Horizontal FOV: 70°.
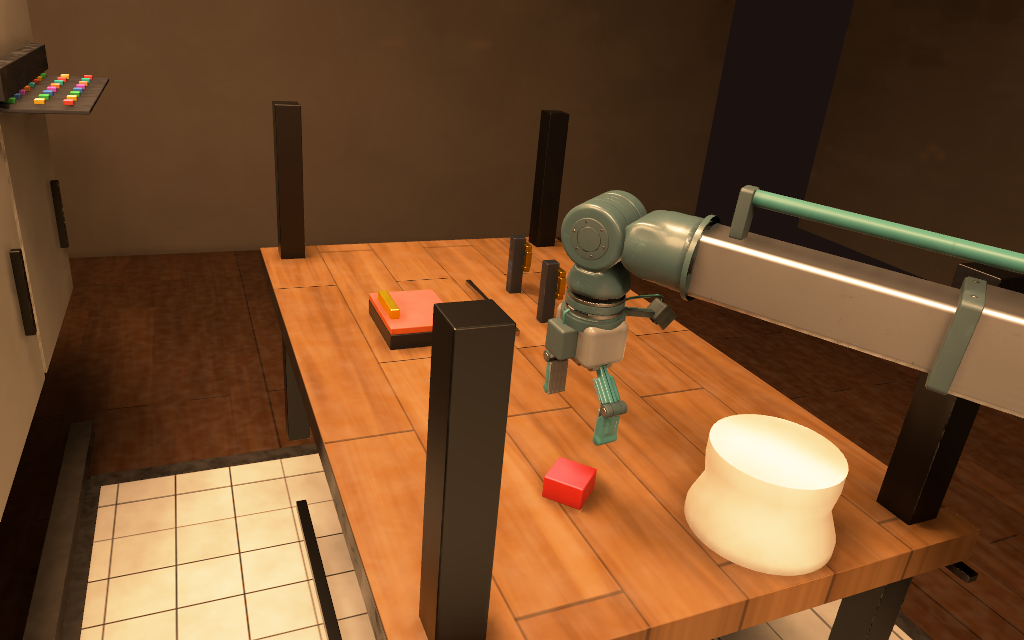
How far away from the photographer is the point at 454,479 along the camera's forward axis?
0.577 metres

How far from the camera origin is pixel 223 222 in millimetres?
3958

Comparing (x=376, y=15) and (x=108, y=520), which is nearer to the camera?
(x=108, y=520)

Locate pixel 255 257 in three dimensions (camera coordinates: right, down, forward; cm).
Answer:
(-140.1, -34.1, 397.6)

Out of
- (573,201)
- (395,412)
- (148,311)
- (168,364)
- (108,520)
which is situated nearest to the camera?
(395,412)

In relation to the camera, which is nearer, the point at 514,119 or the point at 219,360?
the point at 219,360

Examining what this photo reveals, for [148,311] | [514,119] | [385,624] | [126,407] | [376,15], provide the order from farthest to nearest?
1. [514,119]
2. [376,15]
3. [148,311]
4. [126,407]
5. [385,624]

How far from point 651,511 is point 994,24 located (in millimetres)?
4607

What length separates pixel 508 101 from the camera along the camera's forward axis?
431.9cm

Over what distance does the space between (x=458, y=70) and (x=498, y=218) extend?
3.057ft

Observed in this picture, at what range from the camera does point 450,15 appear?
3.993 m

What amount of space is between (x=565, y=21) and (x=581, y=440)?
3.791 metres

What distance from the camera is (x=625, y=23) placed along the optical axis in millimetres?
4413

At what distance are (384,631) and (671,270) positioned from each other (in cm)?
42.4

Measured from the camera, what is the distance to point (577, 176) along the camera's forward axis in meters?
4.703

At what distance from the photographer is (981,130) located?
14.028 ft

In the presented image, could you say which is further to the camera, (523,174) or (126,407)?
(523,174)

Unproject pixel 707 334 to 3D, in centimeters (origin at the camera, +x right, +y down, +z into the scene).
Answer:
(95.0, 7.0, 353.6)

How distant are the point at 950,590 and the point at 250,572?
1.888 m

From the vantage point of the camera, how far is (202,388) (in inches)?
104.85

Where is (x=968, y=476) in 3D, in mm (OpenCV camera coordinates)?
(1608, 551, 2565)

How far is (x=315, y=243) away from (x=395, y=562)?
144.31 inches

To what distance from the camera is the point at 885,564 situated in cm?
82.8
